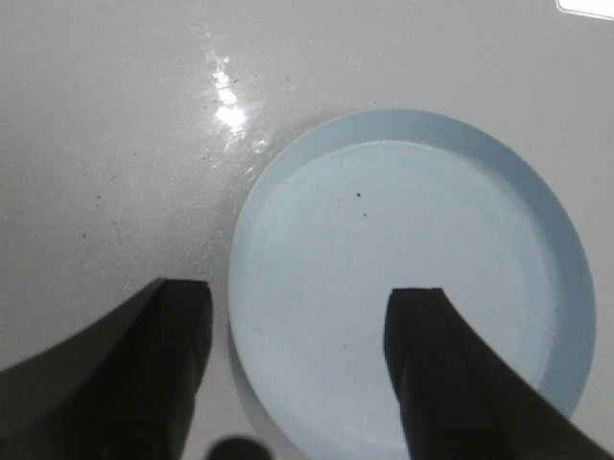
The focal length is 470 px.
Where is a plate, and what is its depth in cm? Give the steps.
Pixel: (385, 200)
Opposite edges: (231, 326), (575, 232)
Apparent span = sqrt((575 - 231)**2 + (326 - 232)**2) = 357 px
Physical span ~ 19.0 cm
Distance from the camera = focal length * physical span / apparent span = 470 * 19.0 / 357 = 25.0 cm
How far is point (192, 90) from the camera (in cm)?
27.2
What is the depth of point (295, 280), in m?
0.24
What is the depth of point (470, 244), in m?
0.26
